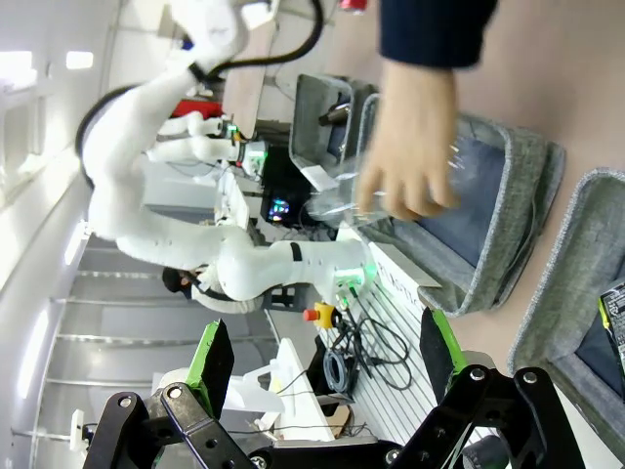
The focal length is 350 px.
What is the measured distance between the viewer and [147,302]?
3.864 m

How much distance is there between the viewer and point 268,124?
7.106 feet

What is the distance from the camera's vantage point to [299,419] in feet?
3.423

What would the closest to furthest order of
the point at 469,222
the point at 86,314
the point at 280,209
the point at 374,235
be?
the point at 469,222 < the point at 374,235 < the point at 280,209 < the point at 86,314

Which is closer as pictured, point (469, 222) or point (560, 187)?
point (560, 187)

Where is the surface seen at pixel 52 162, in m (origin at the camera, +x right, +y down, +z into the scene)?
(-2.735, -0.825, 2.966)

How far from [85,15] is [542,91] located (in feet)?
15.562

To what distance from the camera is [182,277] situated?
99.24 inches

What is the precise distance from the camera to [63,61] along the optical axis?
9.173ft

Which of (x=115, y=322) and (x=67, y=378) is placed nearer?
(x=67, y=378)

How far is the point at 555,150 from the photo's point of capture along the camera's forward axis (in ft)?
1.056

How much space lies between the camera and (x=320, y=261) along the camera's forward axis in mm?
925

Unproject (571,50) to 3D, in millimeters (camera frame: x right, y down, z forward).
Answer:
(297, -219, 287)

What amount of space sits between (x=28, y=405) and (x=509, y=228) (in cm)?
330.1

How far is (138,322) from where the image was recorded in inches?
139.10

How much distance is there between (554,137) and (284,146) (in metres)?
1.703

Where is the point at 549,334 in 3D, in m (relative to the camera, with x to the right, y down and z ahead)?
(0.253, 0.100, 0.313)

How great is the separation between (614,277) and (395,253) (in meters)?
0.313

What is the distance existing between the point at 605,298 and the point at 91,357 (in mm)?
3684

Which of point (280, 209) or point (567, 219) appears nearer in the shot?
point (567, 219)

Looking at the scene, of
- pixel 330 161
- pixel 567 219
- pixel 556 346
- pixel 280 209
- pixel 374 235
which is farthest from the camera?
pixel 280 209

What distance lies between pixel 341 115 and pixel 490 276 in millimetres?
545

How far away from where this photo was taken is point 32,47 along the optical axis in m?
2.079
